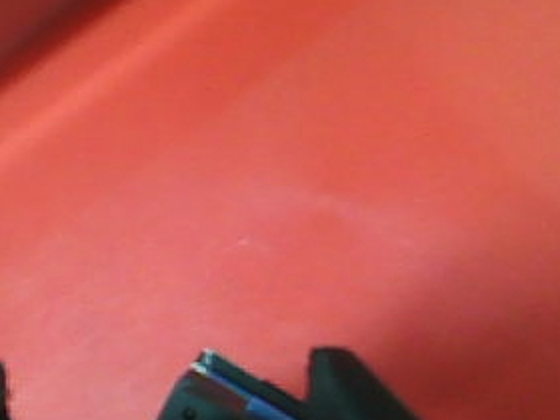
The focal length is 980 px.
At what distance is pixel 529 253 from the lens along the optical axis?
26.6cm

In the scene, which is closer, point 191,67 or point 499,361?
point 499,361

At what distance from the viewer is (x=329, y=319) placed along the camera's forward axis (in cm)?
26.8

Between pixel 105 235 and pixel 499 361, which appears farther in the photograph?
pixel 105 235

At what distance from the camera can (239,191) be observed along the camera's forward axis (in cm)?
28.2

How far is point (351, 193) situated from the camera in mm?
278

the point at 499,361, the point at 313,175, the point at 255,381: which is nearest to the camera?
the point at 255,381

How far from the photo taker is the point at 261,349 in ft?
0.877

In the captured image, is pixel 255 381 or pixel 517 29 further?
pixel 517 29

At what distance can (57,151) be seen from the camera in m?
0.294

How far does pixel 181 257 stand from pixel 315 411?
17.5 centimetres

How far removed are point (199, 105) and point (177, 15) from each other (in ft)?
0.106

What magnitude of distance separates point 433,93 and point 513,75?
0.071 feet

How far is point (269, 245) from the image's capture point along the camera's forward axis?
0.907 ft

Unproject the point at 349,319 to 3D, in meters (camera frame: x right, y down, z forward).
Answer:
(0.018, 0.029, 0.267)

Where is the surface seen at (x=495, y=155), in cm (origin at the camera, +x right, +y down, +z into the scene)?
(5.7, -1.5, 27.6)

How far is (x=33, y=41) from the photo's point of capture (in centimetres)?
29.4

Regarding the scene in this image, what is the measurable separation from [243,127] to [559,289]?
0.312ft

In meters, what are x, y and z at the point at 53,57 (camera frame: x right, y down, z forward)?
(-0.071, -0.048, 0.303)

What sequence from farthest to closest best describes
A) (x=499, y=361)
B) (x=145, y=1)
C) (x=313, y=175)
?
(x=145, y=1) → (x=313, y=175) → (x=499, y=361)

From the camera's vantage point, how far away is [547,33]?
0.285 m

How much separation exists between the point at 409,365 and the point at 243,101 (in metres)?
0.089
